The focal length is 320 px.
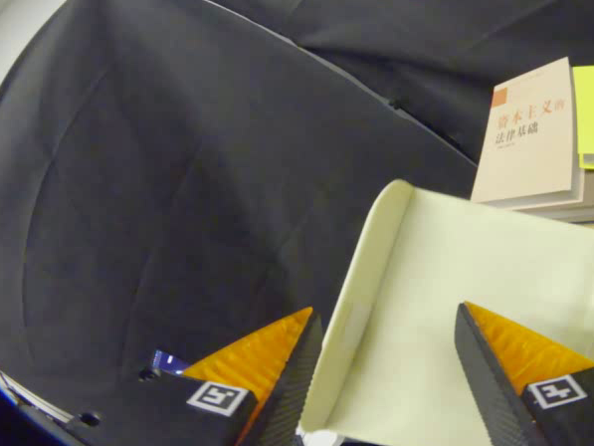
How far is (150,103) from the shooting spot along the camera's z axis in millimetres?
656

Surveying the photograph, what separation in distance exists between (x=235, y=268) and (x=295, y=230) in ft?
0.582

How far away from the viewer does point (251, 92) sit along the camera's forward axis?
699 millimetres

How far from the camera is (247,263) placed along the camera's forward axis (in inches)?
29.49

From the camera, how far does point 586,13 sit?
235 millimetres

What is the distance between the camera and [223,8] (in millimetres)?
650

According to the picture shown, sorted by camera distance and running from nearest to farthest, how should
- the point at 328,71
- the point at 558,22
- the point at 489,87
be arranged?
the point at 558,22, the point at 489,87, the point at 328,71

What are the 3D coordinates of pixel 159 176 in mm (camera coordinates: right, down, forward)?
(-323, -107, 684)

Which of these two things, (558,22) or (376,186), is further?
(376,186)

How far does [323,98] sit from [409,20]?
0.308 meters

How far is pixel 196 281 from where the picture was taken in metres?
0.729

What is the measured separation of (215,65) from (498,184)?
68.5 cm

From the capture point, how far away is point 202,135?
693 mm

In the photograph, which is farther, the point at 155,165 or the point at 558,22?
the point at 155,165

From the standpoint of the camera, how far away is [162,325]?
2.357ft

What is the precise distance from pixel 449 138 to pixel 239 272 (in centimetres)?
68.6

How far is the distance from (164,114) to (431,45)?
0.620 m

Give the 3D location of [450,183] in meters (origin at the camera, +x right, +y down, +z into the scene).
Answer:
(0.431, -0.124, 0.829)

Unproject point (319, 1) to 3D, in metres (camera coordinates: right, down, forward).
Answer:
(0.010, -0.538, 0.534)

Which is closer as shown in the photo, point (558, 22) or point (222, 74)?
point (558, 22)

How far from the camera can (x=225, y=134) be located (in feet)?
2.306

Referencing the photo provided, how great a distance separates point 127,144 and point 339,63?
567 mm

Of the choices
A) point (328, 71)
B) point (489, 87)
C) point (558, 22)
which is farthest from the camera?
point (328, 71)
